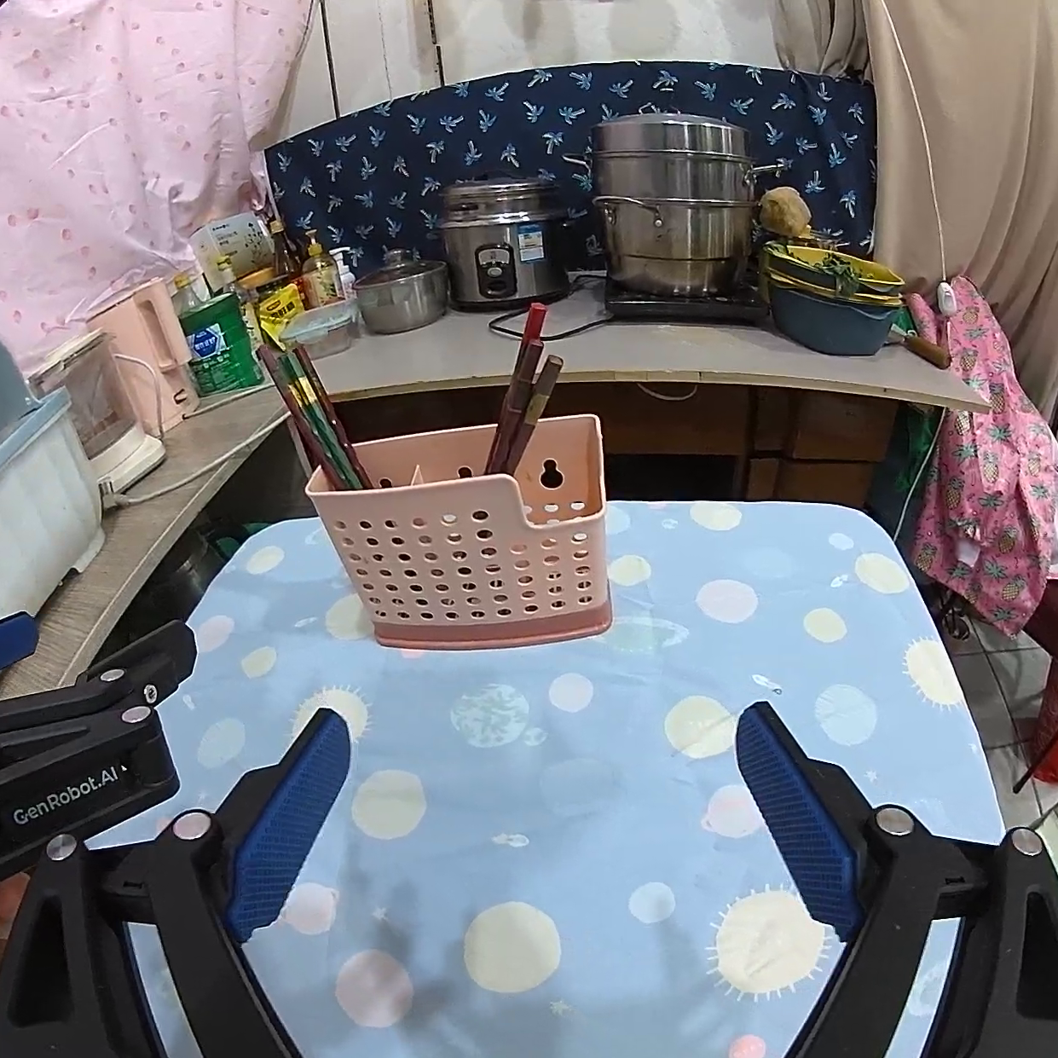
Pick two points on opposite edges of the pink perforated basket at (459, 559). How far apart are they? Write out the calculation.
Actual span ≈ 15.7 cm
Edge pixels: (450, 430), (474, 647)
Span in pixels = √((474 - 450)² + (647 - 430)²) = 218 px
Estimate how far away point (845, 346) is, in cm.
67.4
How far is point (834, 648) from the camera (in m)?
0.34
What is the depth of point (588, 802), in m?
0.29
